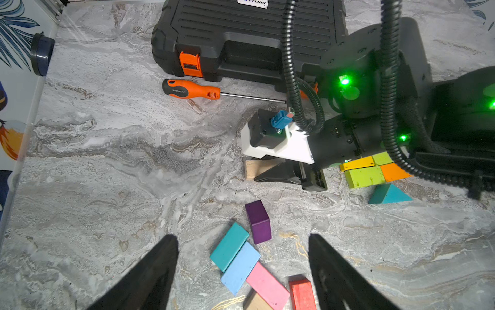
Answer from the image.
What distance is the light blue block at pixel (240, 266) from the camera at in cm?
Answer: 25.5cm.
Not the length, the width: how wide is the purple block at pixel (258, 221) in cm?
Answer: 3.0cm.
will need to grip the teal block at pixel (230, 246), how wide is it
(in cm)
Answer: 3.0cm.
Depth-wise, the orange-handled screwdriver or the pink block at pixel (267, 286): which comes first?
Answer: The pink block.
